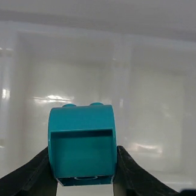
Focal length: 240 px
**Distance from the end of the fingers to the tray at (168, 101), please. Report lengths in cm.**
21.7

